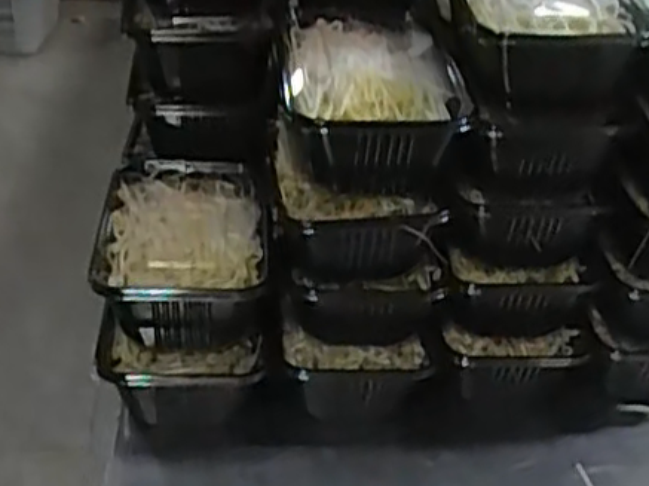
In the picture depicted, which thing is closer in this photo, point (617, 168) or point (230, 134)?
point (617, 168)

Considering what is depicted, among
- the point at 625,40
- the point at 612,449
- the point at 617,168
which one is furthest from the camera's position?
the point at 612,449

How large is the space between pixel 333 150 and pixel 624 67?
0.19m

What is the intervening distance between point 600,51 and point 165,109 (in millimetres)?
335

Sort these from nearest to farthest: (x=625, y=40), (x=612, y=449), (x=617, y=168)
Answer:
(x=625, y=40) < (x=617, y=168) < (x=612, y=449)

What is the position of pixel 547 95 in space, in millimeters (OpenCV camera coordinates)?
(140, -93, 576)

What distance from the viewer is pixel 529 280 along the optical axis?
67.5cm

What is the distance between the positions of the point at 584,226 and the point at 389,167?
0.17m

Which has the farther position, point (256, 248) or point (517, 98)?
point (256, 248)

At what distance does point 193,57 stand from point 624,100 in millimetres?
321

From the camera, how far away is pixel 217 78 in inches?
30.04

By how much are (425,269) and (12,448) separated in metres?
1.24

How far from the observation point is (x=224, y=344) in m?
0.67

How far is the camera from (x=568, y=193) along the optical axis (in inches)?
25.35

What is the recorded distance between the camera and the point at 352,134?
1.855 feet

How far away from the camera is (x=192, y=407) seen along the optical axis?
2.248 ft

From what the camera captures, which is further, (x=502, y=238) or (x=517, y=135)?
(x=502, y=238)

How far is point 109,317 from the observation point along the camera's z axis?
67.3 centimetres

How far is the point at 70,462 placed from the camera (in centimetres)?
165.4

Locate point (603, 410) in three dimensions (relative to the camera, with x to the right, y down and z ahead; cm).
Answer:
(22.6, 13.6, 74.1)

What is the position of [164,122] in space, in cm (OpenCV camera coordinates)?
(-12.6, -9.5, 73.3)

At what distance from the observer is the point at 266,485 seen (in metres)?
0.65

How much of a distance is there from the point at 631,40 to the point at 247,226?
293 mm
